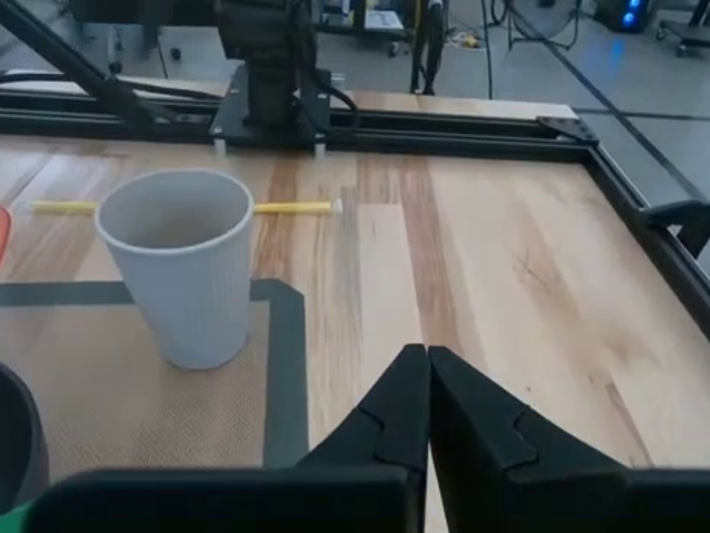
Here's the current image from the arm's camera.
- Find the true width of the white cup @ <174, 217>. Use centimetres. A rough figure will do. Spell it out.
- Seven centimetres
- The length of the white cup @ <174, 217> is what, in centimetres? A rough figure will do. Spell it out.
- Twelve centimetres
- Please tell me the depth of the thin yellow stick utensil @ <45, 207> as seen from the camera. Use centimetres. A rough figure will do. Spell it out.
- Forty-three centimetres
